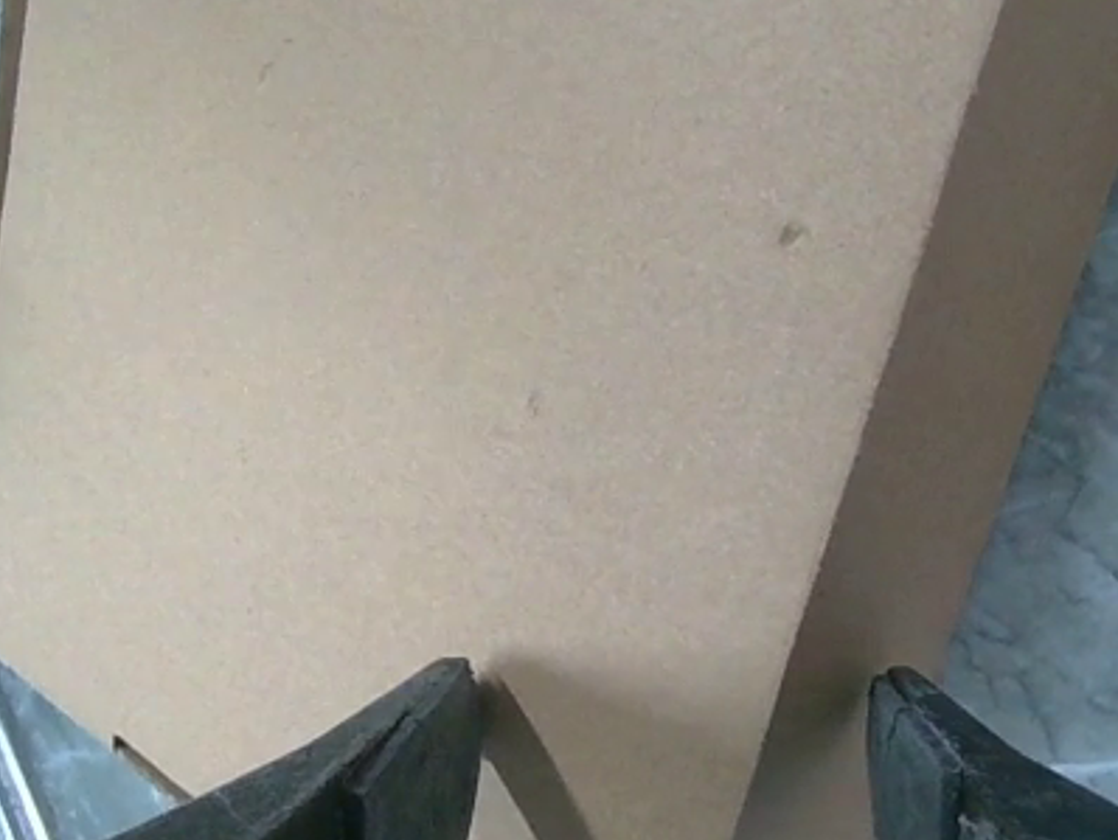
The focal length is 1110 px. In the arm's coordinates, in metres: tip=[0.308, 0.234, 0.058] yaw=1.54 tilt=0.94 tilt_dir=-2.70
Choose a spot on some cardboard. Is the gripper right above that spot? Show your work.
Cardboard: pixel (549, 285)
Where the gripper would land: (694, 675)
Offset right in the picture ≈ -0.012 m
Offset up in the picture ≈ 0.051 m
Picture right, in the arm's axes = (cos(yaw), sin(yaw)) = (cos(1.54), sin(1.54)) = (0.031, 1.000)
Picture up, in the arm's axes = (-sin(yaw), cos(yaw)) = (-1.000, 0.031)
Move = offset right × picture right + offset up × picture up = -0.012 × (0.031, 1.000) + 0.051 × (-1.000, 0.031) = (-0.051, -0.010) m
Target = tip + move = (0.308, 0.234) + (-0.051, -0.010) = (0.257, 0.224) m
Length of the move = √((-0.051)² + (-0.010)²) = 0.052 m
Lined up (within 0.02 m)? 0.052 ≥ 0.02, so no
